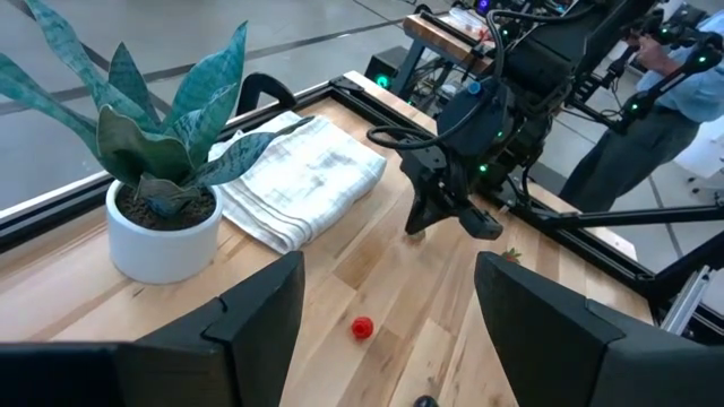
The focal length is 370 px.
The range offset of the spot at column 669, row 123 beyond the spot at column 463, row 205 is 40.7 in.
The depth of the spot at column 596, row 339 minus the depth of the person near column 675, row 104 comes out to -54.4 in.
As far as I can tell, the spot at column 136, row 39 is 88.1 in from the camera.
